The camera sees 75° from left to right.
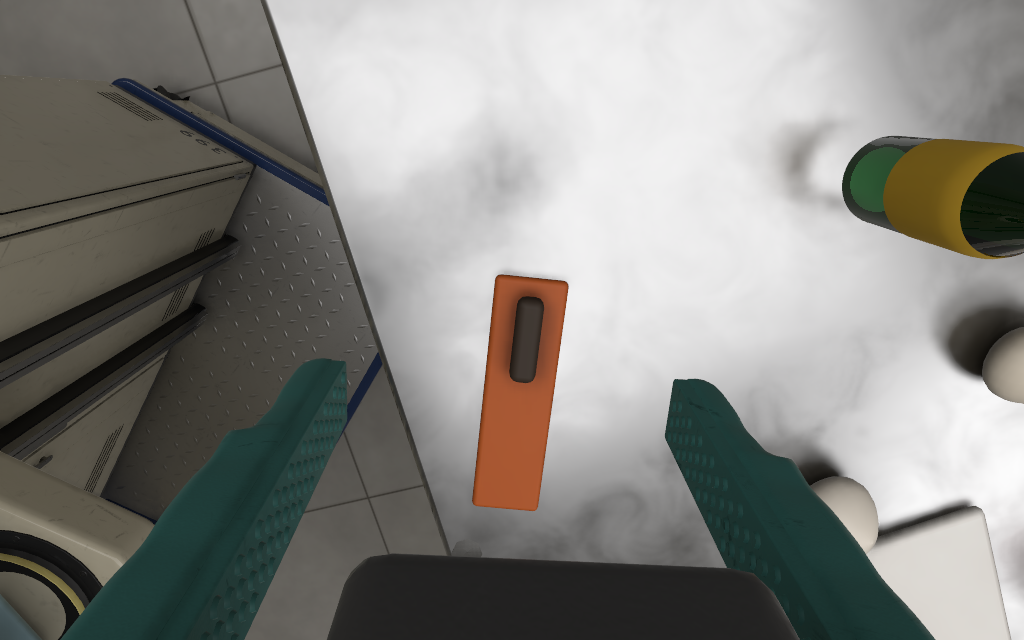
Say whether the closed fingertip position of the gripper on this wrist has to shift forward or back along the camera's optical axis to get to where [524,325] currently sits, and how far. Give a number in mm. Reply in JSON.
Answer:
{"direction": "forward", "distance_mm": 265}

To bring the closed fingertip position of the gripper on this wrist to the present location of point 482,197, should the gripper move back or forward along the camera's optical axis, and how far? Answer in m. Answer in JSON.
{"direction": "forward", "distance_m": 0.264}

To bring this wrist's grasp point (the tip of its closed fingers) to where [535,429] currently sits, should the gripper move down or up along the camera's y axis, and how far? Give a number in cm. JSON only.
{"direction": "down", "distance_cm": 5.9}

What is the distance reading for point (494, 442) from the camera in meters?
0.48

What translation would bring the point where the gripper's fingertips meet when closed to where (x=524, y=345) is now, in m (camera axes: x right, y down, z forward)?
(0.009, -0.003, 0.270)

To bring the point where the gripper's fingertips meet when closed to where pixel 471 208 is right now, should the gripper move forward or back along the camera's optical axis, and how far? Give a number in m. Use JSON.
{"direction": "forward", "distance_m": 0.267}

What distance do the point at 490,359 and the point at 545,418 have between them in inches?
2.34

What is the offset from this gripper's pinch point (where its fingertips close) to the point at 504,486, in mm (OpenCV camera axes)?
(-5, 103, 322)

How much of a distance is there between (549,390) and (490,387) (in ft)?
0.14

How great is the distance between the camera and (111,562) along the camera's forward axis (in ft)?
1.60

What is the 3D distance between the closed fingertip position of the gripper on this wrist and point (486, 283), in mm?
286

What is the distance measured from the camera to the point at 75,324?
696mm

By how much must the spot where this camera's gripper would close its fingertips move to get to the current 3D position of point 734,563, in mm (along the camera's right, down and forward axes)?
(41, 24, -47)

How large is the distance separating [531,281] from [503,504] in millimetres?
173

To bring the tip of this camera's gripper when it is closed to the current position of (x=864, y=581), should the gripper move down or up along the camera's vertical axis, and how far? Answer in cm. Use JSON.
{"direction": "down", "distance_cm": 1.8}

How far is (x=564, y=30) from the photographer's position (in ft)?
1.32

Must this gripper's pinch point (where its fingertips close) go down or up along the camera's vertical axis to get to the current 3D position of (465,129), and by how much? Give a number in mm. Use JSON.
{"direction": "up", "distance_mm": 141}

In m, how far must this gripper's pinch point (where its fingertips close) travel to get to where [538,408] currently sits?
0.31

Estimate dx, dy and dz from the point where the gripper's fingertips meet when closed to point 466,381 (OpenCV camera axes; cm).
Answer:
(-3.2, 2.4, 30.4)

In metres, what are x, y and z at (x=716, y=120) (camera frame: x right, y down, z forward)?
(0.129, -0.126, 0.418)
